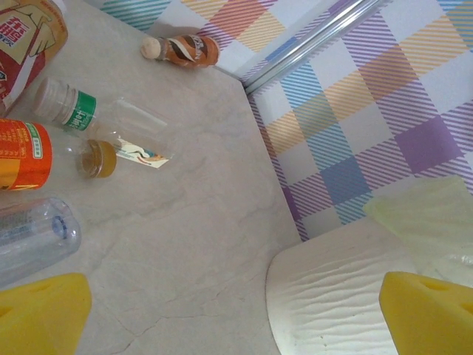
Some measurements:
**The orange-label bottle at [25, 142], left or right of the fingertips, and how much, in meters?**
0.161 m to the left.

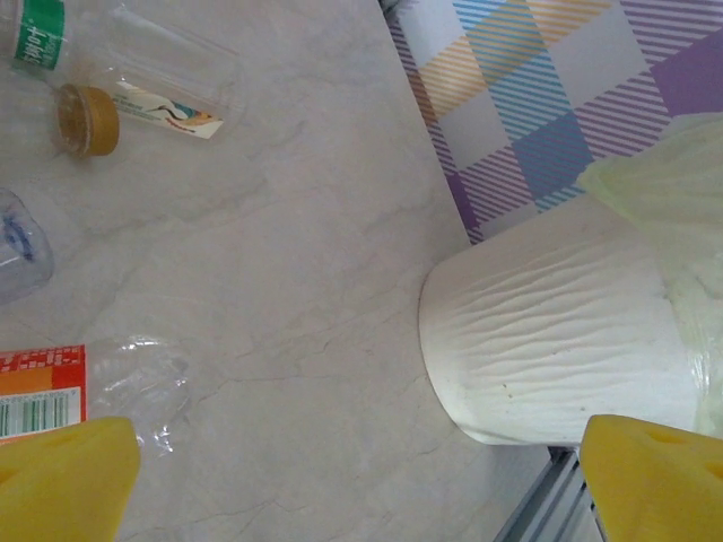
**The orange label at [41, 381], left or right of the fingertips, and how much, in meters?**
0.129 m to the left.

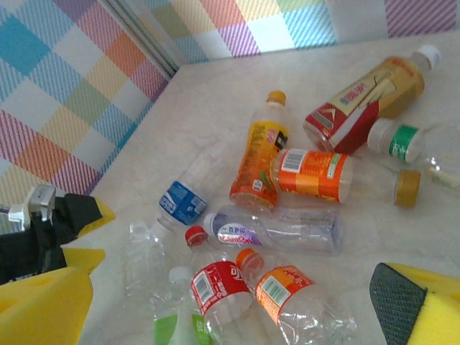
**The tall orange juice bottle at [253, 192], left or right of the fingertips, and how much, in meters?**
0.031 m to the right.

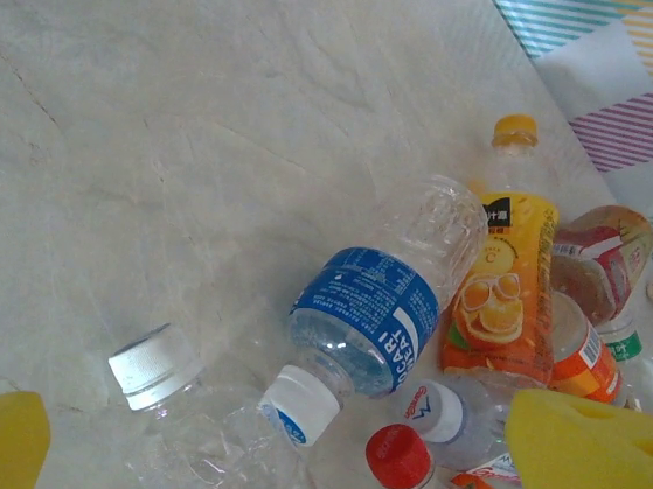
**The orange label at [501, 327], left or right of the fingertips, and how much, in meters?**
0.139 m to the right.

